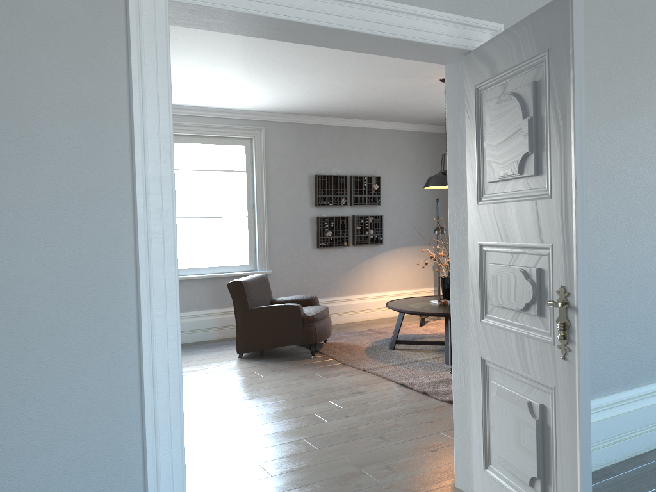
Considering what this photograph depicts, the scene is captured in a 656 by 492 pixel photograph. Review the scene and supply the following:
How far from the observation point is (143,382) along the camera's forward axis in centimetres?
183

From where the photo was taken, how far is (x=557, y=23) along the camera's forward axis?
6.40ft

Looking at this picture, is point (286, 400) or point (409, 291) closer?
point (286, 400)

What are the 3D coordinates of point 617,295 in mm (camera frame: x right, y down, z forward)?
(1573, 289, 3083)

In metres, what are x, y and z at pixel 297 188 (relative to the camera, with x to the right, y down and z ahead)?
(-0.39, -0.69, 7.32)

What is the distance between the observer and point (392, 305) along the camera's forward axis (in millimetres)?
5713

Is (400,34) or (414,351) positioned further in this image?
(414,351)

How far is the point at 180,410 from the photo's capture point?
6.29ft

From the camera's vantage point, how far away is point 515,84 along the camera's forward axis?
2.23 metres

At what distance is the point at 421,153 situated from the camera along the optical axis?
27.2ft

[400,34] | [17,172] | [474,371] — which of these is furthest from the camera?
[474,371]

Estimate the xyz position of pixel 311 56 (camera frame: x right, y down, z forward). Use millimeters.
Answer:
(-143, -1564, 4771)

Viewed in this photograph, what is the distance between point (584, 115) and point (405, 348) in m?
4.31

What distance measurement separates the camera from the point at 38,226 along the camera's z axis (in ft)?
5.62

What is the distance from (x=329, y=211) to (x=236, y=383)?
3281 millimetres

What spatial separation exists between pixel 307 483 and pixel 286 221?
4.63 meters

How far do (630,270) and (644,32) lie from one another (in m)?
1.33

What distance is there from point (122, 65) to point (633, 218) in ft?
8.96

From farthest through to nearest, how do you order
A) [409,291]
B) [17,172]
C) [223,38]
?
[409,291] → [223,38] → [17,172]

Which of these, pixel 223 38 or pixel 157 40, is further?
pixel 223 38

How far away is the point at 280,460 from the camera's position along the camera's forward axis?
125 inches

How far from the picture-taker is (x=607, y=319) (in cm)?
304

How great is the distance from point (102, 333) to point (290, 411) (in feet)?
8.02
